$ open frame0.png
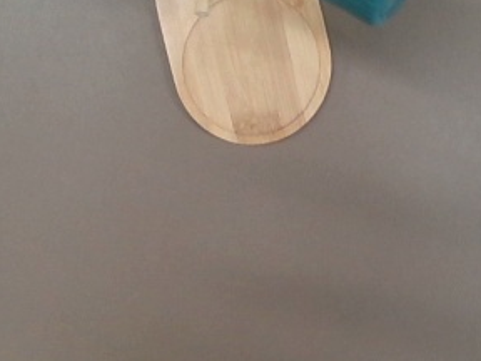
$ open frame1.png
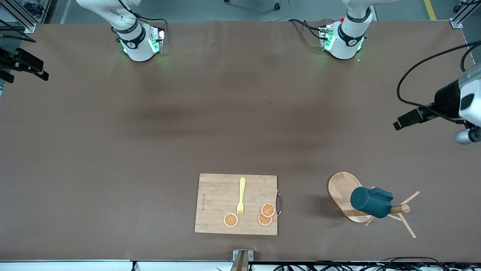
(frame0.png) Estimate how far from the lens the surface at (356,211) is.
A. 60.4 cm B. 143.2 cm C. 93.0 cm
A. 60.4 cm
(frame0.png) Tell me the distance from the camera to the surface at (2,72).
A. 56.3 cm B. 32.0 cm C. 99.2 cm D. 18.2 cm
A. 56.3 cm
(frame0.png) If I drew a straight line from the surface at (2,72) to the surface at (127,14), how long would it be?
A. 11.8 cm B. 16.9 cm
A. 11.8 cm
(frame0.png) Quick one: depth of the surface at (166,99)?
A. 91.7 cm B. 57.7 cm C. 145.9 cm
B. 57.7 cm
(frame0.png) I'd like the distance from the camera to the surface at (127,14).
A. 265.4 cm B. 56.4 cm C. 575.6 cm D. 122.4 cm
B. 56.4 cm
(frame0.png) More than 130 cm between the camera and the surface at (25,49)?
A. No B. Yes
A. No
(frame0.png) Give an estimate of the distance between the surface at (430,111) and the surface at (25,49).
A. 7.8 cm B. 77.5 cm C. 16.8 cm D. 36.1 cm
D. 36.1 cm
